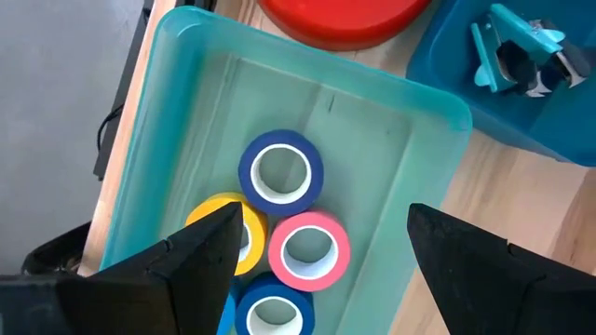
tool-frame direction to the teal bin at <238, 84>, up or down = up
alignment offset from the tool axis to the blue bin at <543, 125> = 16.9 centimeters to the right; 1.2 centimeters up
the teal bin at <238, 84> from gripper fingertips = 15.9 centimeters
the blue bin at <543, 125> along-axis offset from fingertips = 12.2 centimeters
